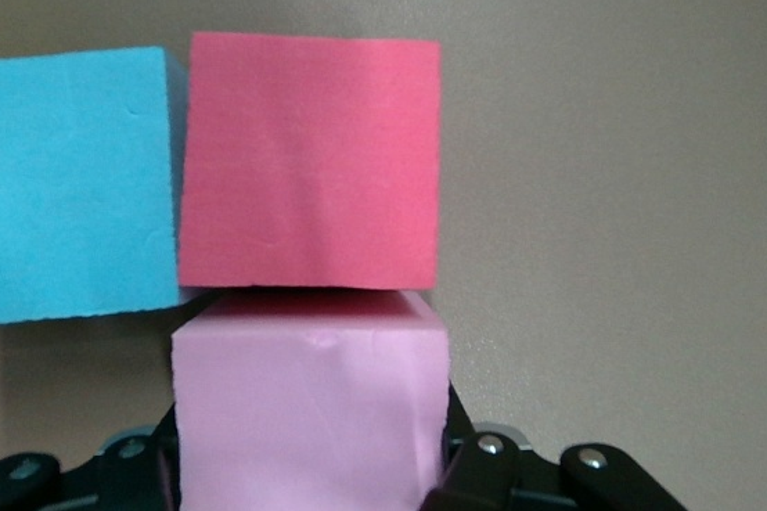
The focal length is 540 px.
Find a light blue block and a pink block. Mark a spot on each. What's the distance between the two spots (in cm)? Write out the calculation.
Light blue block: pixel (47, 155), depth ≈ 11.9 cm
Pink block: pixel (313, 391), depth ≈ 11.2 cm
Offset across the image ≈ 7.8 cm
Depth offset = 11.9 - 11.2 = 0.7 cm
Straight-line distance = √(offset across the image² + depth offset²) = √(7.8² + 0.7²) = 7.8 cm
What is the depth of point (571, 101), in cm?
19.3
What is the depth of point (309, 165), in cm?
12.2
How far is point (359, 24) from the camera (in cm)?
18.9
